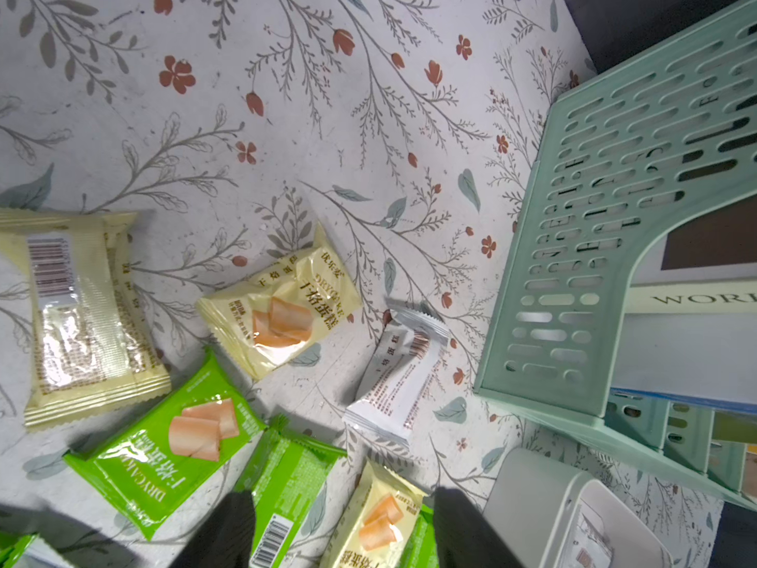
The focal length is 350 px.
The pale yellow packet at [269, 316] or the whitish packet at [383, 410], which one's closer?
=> The pale yellow packet.
